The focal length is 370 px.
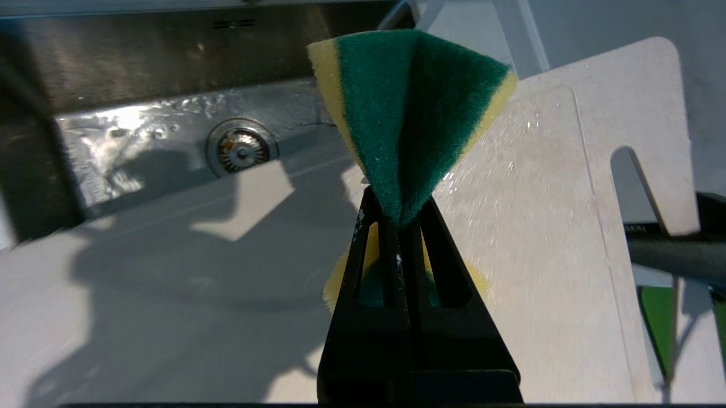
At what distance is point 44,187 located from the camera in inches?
17.89

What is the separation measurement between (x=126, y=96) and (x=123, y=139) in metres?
0.06

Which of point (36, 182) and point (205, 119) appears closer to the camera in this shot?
point (36, 182)

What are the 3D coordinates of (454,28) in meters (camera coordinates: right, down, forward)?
(0.165, -0.320, 0.647)

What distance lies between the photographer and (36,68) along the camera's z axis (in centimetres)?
42.3

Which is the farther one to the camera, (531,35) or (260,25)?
(531,35)

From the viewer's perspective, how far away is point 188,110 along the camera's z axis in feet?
1.95

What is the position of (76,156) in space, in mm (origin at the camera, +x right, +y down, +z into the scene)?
(-399, -75, 515)

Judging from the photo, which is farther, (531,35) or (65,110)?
(531,35)

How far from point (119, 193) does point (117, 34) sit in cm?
22.2

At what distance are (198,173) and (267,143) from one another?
0.418ft

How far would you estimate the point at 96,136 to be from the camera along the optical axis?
0.53 metres

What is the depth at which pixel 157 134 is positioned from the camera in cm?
56.8

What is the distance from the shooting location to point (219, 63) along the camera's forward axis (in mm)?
547

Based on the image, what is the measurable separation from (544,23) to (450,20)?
165mm

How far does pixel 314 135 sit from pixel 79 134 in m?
0.35

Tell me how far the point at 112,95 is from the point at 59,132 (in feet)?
0.28

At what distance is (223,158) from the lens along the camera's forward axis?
609mm

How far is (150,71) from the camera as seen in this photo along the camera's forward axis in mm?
505

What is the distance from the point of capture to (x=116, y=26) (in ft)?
1.36

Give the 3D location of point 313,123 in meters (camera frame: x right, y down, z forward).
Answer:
(-0.089, -0.161, 0.690)
